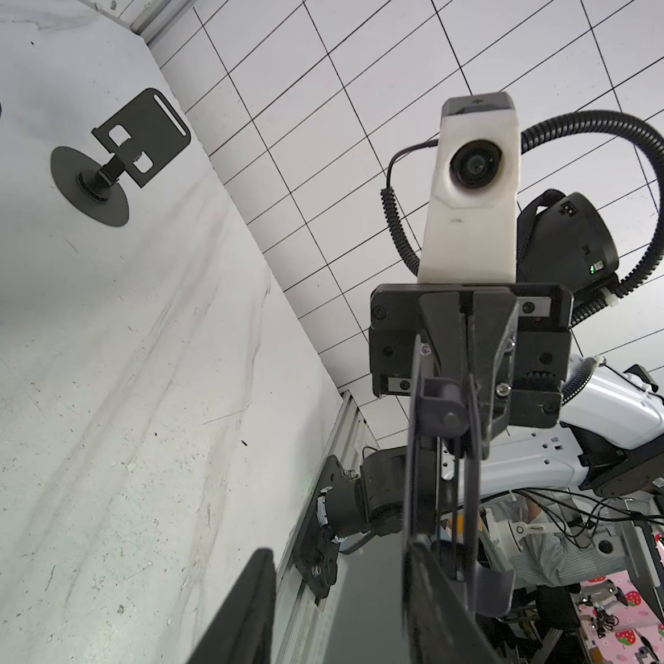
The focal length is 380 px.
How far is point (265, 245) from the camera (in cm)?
75.2
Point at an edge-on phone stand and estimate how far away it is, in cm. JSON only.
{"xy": [155, 129], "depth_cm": 39.5}
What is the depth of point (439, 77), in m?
0.605
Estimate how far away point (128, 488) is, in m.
0.313
